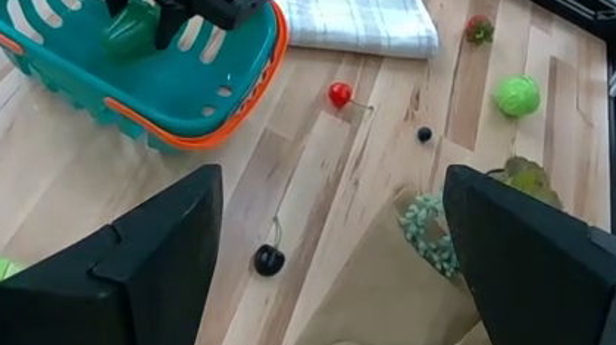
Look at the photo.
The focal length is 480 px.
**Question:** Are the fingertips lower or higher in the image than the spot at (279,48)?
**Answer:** The fingertips are lower in the image.

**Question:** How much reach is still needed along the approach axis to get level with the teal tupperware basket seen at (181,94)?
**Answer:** The teal tupperware basket: 334 millimetres.

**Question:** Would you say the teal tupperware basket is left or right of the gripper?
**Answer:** Left, no doubt.

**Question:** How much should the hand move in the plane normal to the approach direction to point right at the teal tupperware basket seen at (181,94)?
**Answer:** The gripper should go 124 millimetres left and 88 millimetres down.

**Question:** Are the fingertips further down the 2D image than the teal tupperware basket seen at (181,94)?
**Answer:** Yes.

